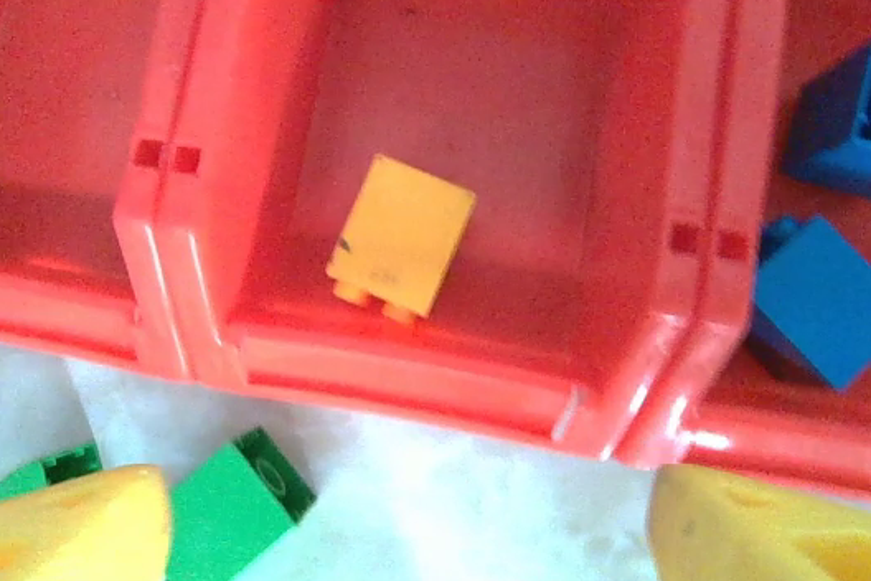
[request] Tool tip moves 16 centimeters along its heading. Still short of the green cube at pixel (246, 497) afterwards?
a) Yes
b) No
[reply] b
[request] Estimate the camera's range to the yellow lego at pixel (408, 220).
a) 18.9 centimeters
b) 13.3 centimeters
c) 26.9 centimeters
d) 9.4 centimeters
[reply] a
[request] Using the camera on the wrist, should the hand be nudged up or down to point right at the blue block at pixel (861, 129)?
a) up
b) down
[reply] a
[request] How far ahead of your fingertips is the blue block at pixel (861, 129), counting only the way the gripper faces?
a) 36.8 centimeters
b) 20.5 centimeters
c) 11.4 centimeters
[reply] c
[request] Lateral offset, tool tip to the blue block at pixel (861, 129)?
a) left: 13.2 centimeters
b) right: 13.2 centimeters
[reply] b
[request] How far is the green cube at pixel (246, 497) laterally from where the fingertips are?
a) right: 4.6 centimeters
b) left: 4.6 centimeters
[reply] b
